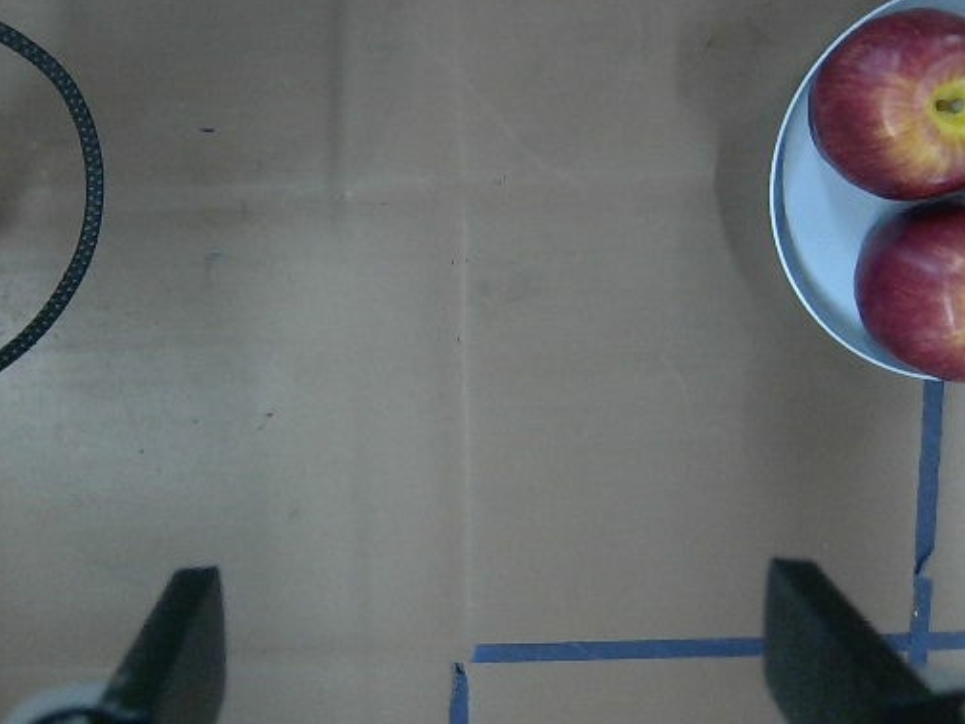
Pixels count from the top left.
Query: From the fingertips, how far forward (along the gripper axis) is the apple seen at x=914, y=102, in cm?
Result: Estimated 20.1 centimetres.
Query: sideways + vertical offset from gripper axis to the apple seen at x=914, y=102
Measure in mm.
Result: Shift 180 millimetres right and 100 millimetres up.
